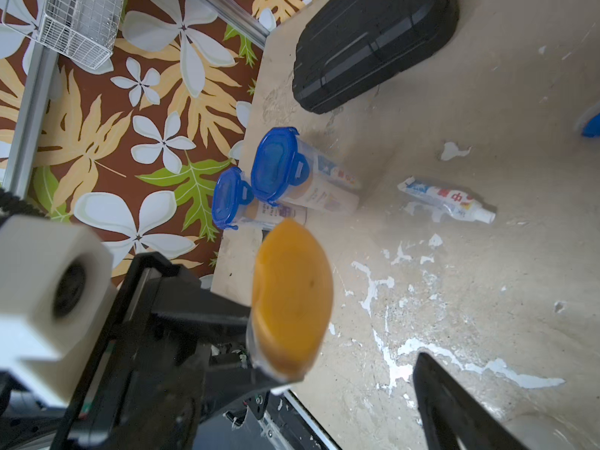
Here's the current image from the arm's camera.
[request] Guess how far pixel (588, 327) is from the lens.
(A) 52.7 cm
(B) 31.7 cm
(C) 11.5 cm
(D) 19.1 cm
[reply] D
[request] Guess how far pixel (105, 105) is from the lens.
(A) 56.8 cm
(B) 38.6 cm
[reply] A
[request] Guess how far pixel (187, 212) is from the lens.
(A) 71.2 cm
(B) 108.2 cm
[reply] A
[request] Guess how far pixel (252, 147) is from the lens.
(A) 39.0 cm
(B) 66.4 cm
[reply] B
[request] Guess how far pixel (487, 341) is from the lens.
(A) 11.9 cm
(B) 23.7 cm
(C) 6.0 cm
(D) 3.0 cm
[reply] B
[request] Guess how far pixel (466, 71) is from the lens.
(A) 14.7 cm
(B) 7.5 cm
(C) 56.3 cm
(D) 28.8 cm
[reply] D
